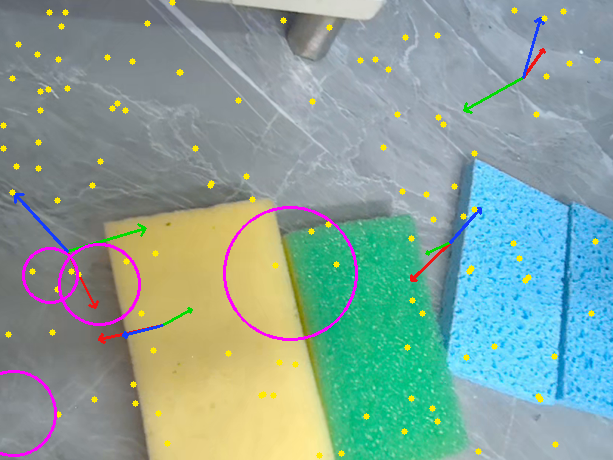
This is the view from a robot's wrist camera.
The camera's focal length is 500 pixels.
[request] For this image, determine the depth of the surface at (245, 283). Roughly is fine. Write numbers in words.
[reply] two hundred twenty-six millimetres
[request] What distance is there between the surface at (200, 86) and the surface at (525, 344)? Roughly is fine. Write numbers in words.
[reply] two hundred twenty millimetres
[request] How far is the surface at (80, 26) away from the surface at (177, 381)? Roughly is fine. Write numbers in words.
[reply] one hundred sixty-two millimetres
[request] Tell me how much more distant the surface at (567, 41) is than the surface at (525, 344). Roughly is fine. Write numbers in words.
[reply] one hundred millimetres
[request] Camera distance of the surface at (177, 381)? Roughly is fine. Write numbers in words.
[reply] two hundred eight millimetres
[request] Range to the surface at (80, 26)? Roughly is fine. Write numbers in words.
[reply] two hundred fifty-five millimetres
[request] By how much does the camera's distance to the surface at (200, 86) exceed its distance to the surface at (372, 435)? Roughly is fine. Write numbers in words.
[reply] forty millimetres
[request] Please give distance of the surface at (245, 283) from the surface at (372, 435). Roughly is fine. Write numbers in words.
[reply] eighty-seven millimetres
